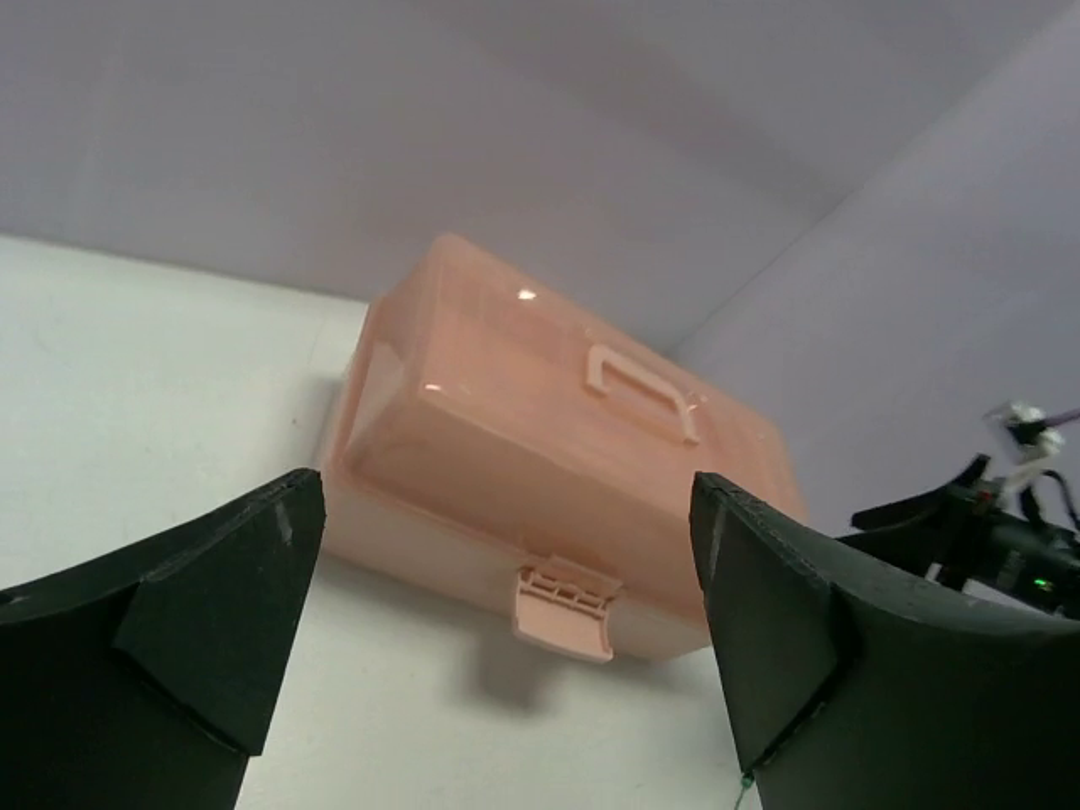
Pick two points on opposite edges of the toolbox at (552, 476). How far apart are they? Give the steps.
Physical span: about 26.9 cm
Opposite edges: (477, 605), (632, 340)
Span in the image = sqrt((632 - 477)^2 + (605 - 340)^2) = 307 px
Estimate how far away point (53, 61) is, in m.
0.444
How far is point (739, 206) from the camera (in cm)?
82.4
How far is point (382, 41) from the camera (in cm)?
50.5
